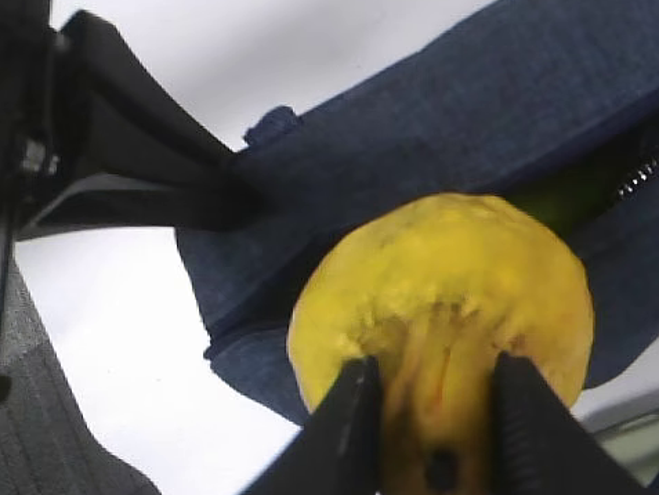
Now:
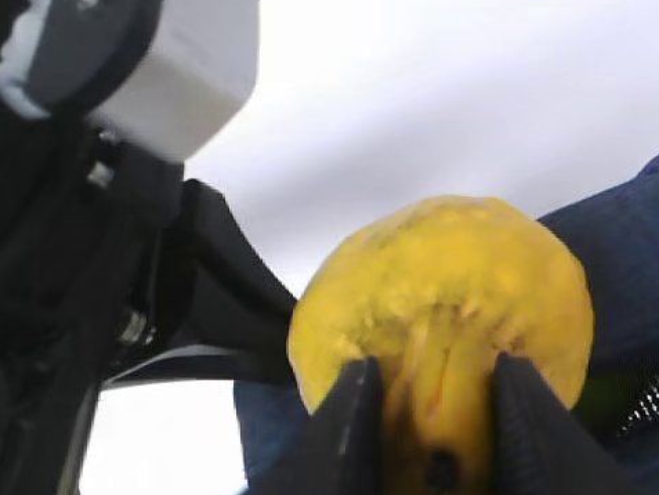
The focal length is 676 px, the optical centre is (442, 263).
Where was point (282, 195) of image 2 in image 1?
[227, 77]
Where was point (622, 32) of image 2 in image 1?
out of view
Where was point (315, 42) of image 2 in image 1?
out of view
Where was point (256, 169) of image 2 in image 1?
[197, 52]
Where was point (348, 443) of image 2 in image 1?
on the gripper
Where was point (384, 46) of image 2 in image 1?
out of view
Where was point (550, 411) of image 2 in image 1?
on the gripper
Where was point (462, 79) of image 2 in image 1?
out of view
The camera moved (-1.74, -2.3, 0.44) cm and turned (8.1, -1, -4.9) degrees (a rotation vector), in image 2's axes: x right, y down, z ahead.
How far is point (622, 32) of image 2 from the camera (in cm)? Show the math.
Match in image 1: out of view, so can't triangulate
Depth by eye ~ 47.0 cm
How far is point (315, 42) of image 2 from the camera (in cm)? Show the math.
Match in image 1: out of view, so can't triangulate
Depth by eye ~ 51.4 cm
